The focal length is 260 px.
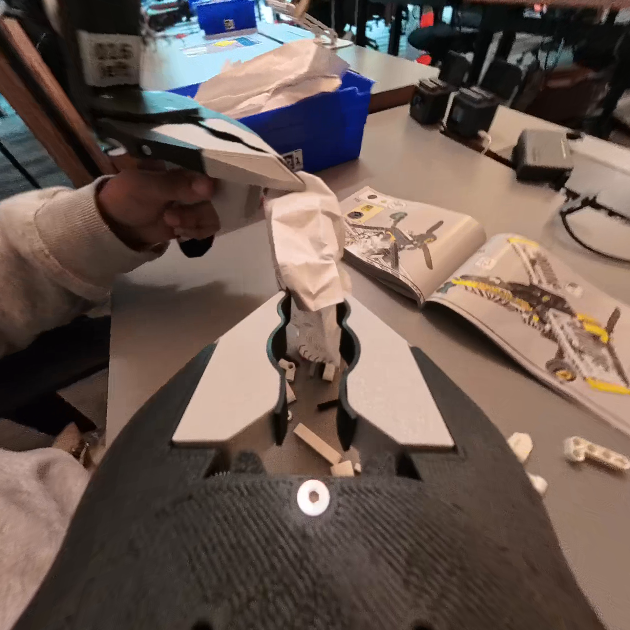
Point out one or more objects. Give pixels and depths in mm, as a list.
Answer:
- blue bin [306,126]: 375 mm
- white angled beam [596,456]: 174 mm
- bag [306,238]: 144 mm

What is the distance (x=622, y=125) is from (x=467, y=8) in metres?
1.190

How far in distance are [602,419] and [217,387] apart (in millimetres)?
269

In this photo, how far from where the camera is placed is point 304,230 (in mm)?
147

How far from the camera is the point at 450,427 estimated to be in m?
0.067

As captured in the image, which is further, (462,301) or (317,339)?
(462,301)

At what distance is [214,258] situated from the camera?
33.6 centimetres

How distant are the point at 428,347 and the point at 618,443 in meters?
0.135

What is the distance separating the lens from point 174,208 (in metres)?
0.220

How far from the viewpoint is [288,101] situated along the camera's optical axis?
13.66 inches

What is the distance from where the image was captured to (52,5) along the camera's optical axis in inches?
6.11

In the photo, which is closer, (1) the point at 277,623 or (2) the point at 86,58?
(1) the point at 277,623

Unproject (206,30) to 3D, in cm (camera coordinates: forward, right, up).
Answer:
(127.3, -52.2, 137.0)

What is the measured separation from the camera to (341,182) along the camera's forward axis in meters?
0.417

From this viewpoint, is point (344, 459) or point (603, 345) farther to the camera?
point (603, 345)

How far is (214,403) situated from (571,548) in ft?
0.739

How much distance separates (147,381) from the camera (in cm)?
24.2

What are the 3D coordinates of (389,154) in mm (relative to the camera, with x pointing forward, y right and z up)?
(461, 131, 281)
